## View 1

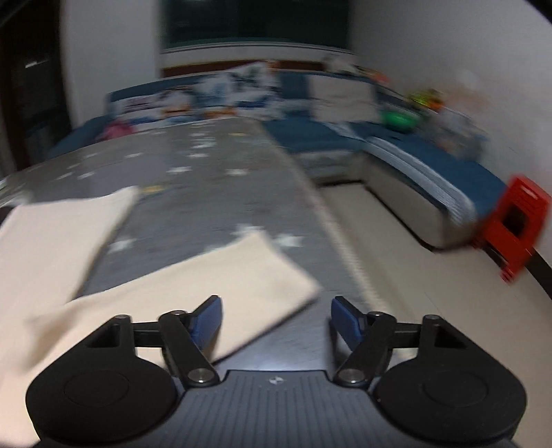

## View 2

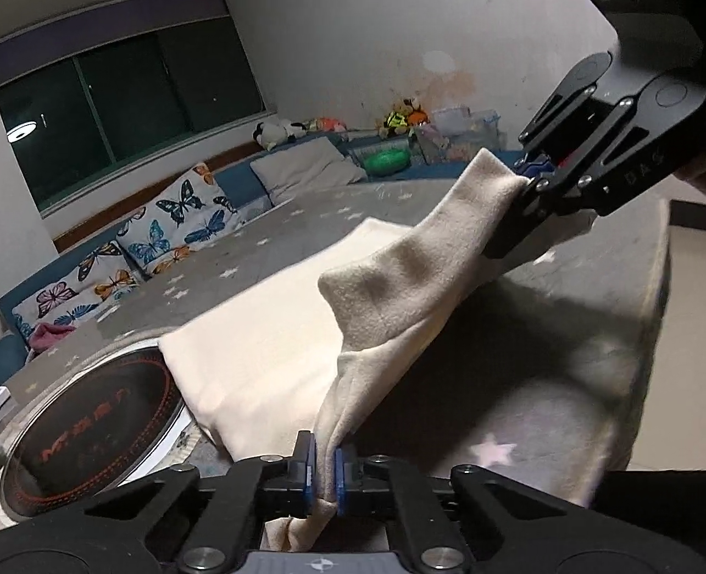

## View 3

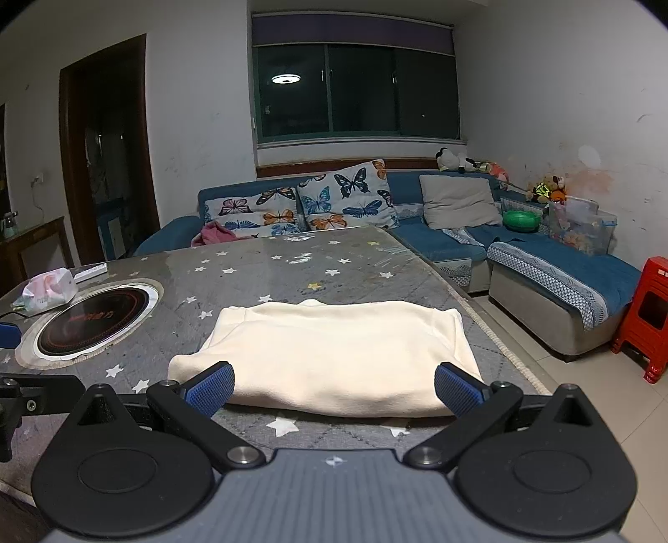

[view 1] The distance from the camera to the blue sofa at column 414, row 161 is 120.9 centimetres.
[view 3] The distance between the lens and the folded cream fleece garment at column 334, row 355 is 26.9 centimetres.
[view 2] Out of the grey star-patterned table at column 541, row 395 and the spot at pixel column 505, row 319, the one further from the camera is the spot at pixel column 505, row 319.
